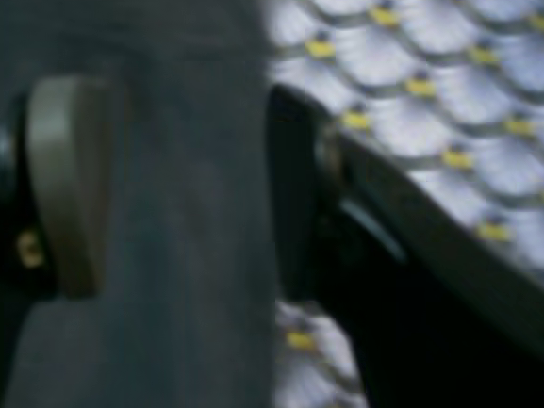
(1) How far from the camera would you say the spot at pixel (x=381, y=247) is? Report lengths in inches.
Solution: 3.0 inches
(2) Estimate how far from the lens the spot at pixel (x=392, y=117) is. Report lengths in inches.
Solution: 7.6 inches
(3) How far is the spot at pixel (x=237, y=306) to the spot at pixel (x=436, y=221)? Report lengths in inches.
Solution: 4.3 inches
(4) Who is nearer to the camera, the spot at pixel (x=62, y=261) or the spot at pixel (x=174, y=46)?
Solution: the spot at pixel (x=62, y=261)
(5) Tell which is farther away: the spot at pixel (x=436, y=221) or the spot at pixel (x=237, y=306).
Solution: the spot at pixel (x=237, y=306)
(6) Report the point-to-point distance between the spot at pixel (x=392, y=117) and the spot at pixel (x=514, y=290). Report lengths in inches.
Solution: 5.2 inches
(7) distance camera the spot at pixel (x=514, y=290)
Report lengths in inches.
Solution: 2.7 inches
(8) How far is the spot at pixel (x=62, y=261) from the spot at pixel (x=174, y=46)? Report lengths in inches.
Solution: 4.3 inches
